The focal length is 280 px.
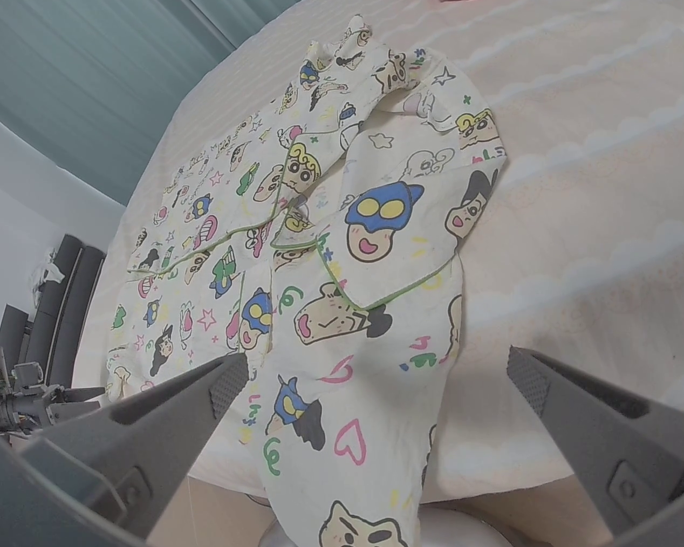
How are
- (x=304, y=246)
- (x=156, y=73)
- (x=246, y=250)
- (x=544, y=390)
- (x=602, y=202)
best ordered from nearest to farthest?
(x=544, y=390), (x=602, y=202), (x=304, y=246), (x=246, y=250), (x=156, y=73)

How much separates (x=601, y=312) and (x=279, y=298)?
189mm

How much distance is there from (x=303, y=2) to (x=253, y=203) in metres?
1.040

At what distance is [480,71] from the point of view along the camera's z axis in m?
0.186

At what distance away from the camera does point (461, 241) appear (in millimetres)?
155

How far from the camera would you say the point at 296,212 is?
248 mm

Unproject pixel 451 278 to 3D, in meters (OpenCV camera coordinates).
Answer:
(0.060, 0.004, 0.147)

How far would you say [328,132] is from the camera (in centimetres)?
23.9

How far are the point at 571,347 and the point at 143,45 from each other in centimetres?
194.2

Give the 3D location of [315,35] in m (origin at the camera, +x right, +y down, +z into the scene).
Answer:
(-0.070, -0.508, 0.470)

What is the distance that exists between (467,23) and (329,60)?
0.204m

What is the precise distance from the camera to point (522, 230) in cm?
13.6

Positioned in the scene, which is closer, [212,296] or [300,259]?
[300,259]

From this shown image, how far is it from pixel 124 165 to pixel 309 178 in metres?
2.290

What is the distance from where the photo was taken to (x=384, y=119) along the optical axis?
233mm

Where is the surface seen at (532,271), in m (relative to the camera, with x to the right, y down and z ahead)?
(0.099, 0.003, 0.128)

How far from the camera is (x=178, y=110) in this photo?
1077 mm

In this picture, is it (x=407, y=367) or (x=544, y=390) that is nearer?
(x=544, y=390)

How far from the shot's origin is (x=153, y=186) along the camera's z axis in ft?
2.218

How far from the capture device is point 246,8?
96.0 centimetres

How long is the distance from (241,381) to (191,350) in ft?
0.716

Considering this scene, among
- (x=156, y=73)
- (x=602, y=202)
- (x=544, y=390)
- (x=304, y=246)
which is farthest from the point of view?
(x=156, y=73)
